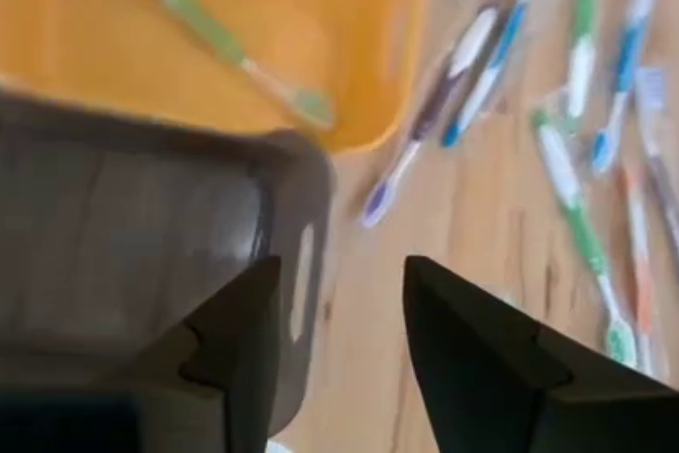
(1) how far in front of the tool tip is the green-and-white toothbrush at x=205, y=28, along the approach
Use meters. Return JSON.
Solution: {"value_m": 0.231}
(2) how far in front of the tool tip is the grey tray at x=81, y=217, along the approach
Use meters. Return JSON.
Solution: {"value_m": 0.170}
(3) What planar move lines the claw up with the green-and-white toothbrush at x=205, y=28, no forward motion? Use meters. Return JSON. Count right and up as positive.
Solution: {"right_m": -0.063, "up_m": 0.032}
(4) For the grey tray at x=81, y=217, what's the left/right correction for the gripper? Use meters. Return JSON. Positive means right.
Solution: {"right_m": -0.127}
